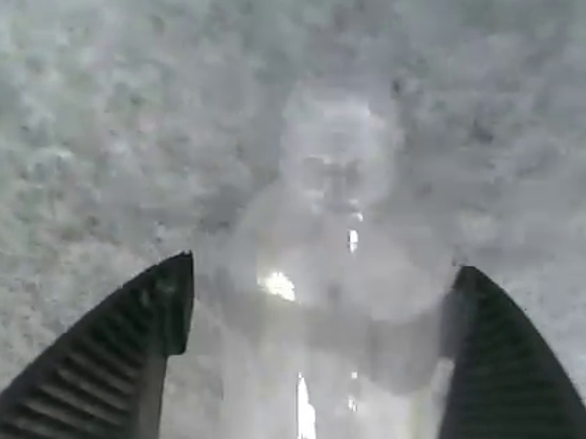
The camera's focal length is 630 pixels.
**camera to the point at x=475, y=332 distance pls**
approximately 10.8 cm

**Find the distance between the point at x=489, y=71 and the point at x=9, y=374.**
approximately 12.9 cm

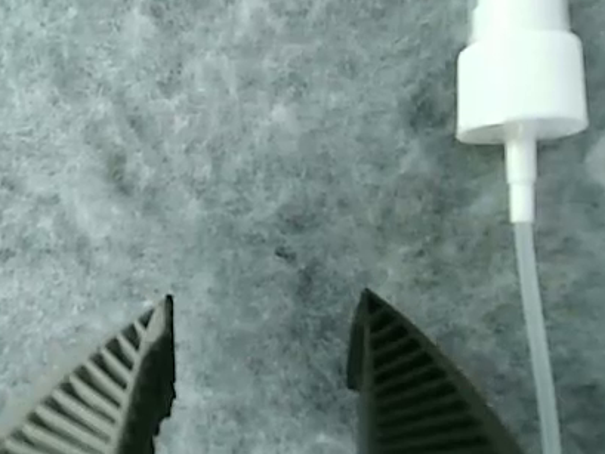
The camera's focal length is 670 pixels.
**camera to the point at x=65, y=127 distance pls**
approximately 14.4 cm

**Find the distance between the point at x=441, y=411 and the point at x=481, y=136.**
approximately 5.6 cm

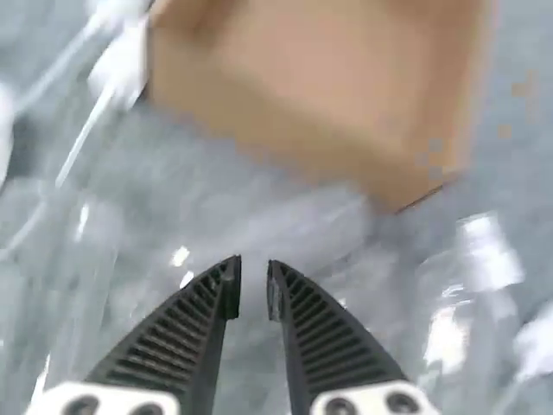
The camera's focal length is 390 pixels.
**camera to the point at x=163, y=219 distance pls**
approximately 18.8 cm

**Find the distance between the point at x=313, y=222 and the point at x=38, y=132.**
approximately 14.0 cm

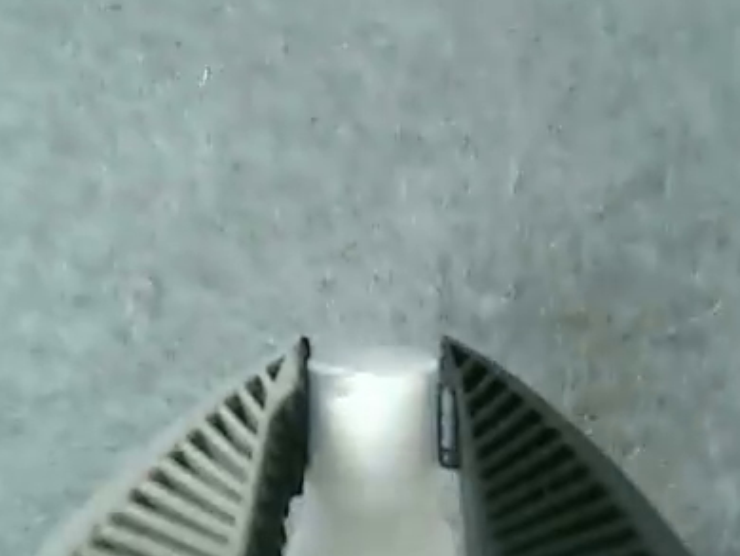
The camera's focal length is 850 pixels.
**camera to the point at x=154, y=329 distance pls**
approximately 32.3 cm

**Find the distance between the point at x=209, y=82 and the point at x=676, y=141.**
approximately 19.6 cm

